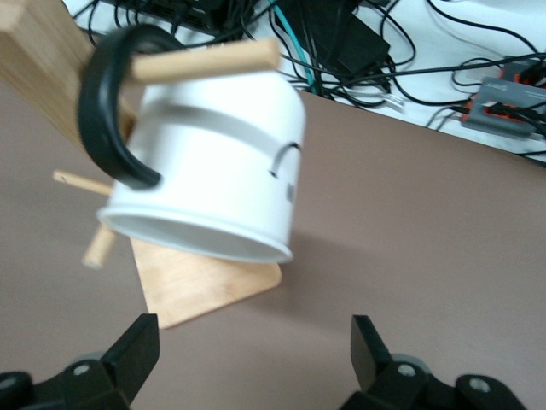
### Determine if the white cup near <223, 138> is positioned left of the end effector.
yes

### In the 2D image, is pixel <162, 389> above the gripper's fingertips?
no

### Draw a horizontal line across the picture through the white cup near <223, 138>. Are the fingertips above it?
no

